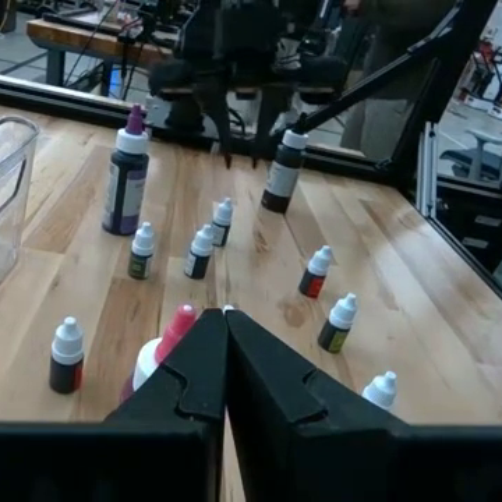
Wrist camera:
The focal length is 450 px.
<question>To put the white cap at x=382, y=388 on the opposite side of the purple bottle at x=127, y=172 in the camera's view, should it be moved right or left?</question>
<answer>Left</answer>
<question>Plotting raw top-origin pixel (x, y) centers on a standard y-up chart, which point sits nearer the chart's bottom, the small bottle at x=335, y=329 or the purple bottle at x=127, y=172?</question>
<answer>The purple bottle</answer>
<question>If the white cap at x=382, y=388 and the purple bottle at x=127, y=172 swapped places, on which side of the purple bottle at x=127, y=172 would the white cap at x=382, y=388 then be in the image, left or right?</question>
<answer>Left</answer>
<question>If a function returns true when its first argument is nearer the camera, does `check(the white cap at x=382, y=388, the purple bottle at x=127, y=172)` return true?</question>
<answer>Yes</answer>
